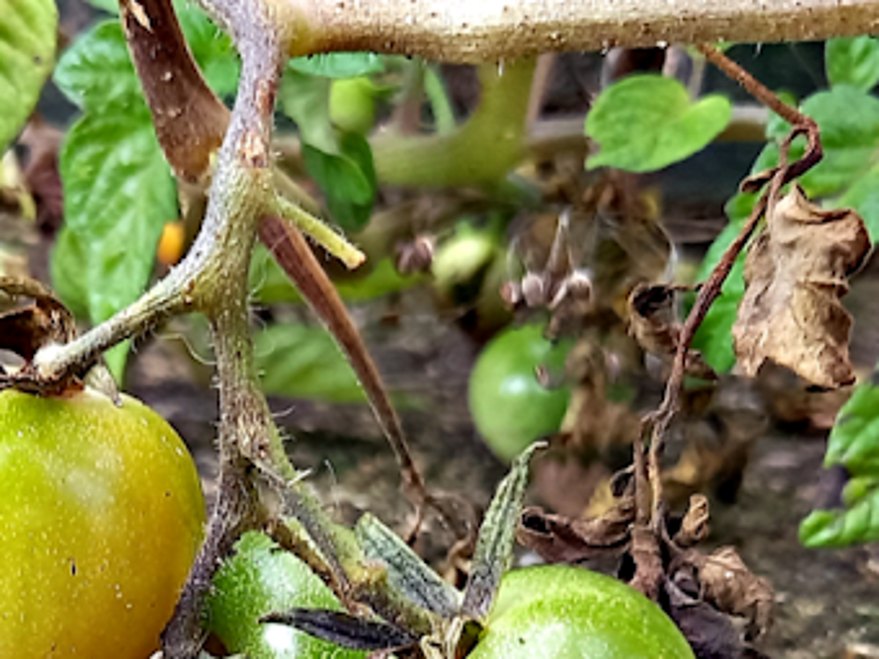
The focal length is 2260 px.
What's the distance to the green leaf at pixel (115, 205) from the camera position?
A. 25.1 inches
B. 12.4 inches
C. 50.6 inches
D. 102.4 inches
B. 12.4 inches
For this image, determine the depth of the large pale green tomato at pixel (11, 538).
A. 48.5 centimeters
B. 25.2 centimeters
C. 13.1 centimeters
B. 25.2 centimeters
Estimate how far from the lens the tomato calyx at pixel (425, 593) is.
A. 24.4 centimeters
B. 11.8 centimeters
A. 24.4 centimeters
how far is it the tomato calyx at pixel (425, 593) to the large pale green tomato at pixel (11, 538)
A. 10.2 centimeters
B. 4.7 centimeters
B. 4.7 centimeters
